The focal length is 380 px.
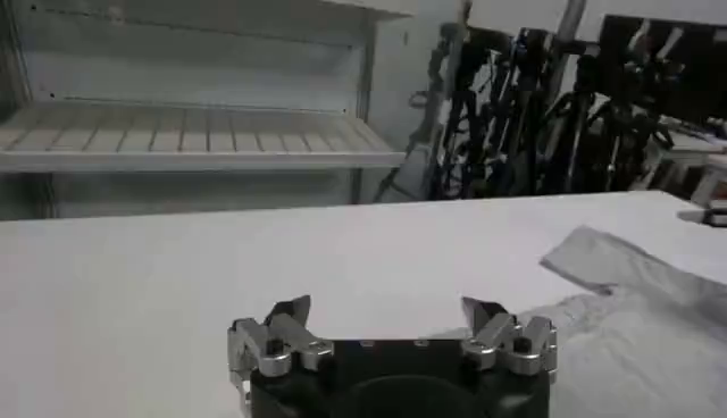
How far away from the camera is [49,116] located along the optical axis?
2.863 feet

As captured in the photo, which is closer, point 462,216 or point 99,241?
point 99,241

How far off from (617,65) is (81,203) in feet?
5.663

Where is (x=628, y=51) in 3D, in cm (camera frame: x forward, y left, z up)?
(121.2, -87.1, 51.8)

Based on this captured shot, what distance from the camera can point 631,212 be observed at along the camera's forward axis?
66.8 centimetres

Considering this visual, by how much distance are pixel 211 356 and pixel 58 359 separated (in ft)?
0.364

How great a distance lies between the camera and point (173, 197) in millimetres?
1137

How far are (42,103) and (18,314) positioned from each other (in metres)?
0.868

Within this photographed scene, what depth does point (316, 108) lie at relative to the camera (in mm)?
1186

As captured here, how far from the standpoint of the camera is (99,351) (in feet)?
0.957

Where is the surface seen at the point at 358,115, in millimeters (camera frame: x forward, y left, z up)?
(1226, 12, 311)

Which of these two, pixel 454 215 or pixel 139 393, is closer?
pixel 139 393

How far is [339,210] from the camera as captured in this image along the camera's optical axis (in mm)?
537

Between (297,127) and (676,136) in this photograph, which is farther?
(676,136)

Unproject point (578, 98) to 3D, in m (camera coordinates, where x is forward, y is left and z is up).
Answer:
(1.340, -0.781, 0.404)

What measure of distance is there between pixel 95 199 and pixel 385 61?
0.947 meters

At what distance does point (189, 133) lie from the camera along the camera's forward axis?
0.897m

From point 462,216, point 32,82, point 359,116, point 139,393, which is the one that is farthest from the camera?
point 359,116

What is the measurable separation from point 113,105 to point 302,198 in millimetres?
600

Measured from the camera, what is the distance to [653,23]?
1.586 meters

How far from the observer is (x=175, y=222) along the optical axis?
0.454m

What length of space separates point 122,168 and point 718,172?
69.59 inches

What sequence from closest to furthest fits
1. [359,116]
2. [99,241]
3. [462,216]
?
[99,241] → [462,216] → [359,116]
